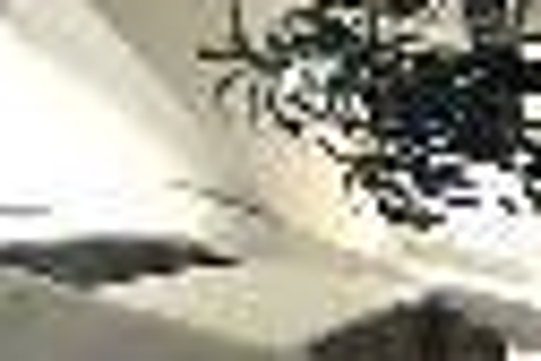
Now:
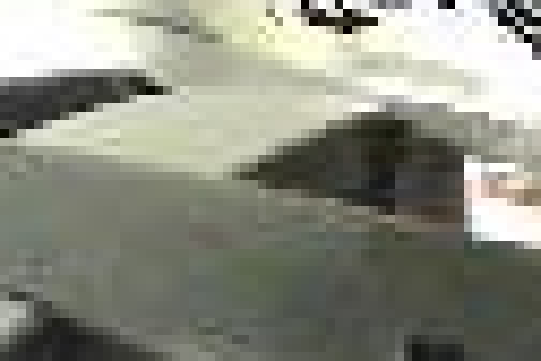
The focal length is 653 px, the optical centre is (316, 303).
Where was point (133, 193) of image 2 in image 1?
[199, 357]
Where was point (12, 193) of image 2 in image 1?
[83, 344]
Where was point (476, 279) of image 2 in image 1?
out of view
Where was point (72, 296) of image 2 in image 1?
out of view
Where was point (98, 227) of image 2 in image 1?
out of view
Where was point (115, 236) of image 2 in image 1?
out of view
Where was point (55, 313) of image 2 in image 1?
out of view
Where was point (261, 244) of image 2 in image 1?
out of view
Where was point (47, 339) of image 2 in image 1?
out of view
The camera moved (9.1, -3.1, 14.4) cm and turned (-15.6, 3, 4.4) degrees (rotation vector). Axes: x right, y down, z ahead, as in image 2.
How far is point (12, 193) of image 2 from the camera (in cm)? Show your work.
Same point in image 1: (83, 344)
Lens distortion: too large to triangulate
Depth: about 218.7 cm
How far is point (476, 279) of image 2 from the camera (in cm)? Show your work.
Same point in image 1: out of view, so can't triangulate
Depth: about 172.9 cm
